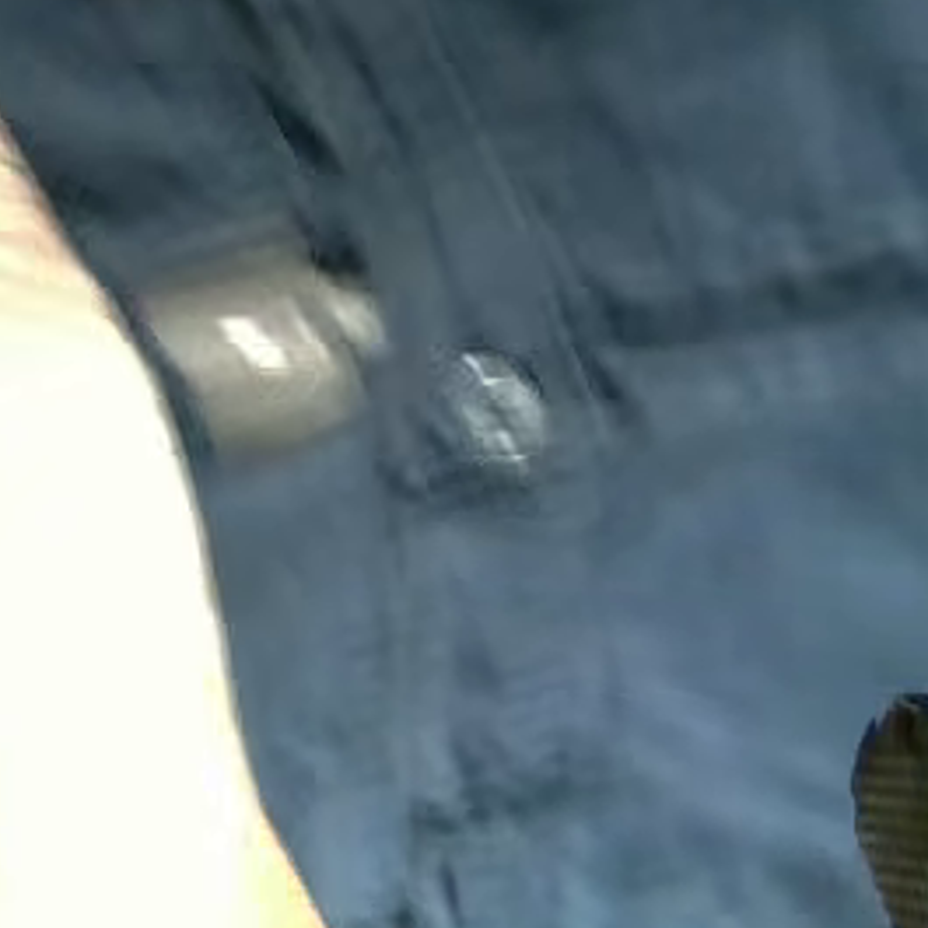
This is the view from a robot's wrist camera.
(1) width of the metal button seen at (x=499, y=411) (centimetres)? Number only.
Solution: 1.9
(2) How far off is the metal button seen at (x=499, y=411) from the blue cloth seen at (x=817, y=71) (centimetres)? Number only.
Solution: 8.7
